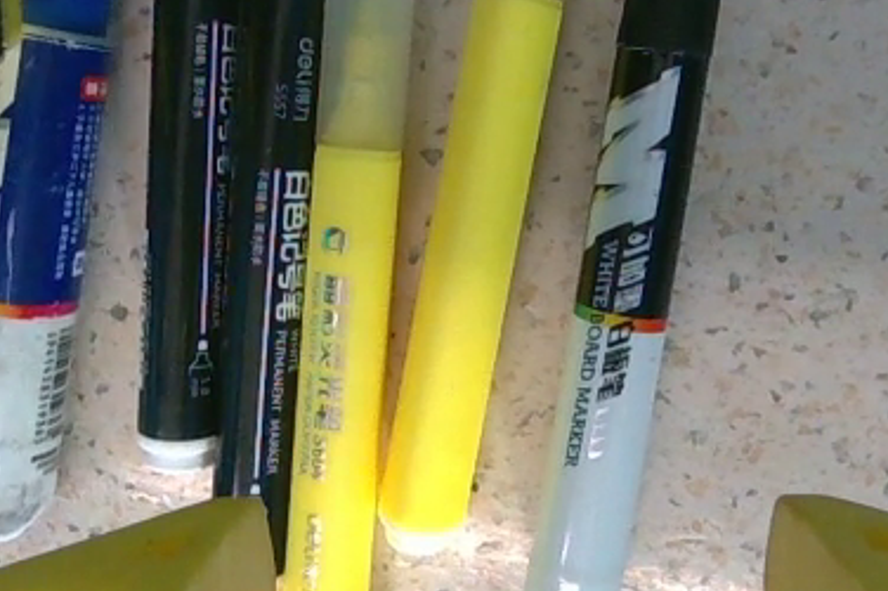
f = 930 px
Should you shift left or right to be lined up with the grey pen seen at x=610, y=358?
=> right
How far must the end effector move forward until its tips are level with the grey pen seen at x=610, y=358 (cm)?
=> 5.4
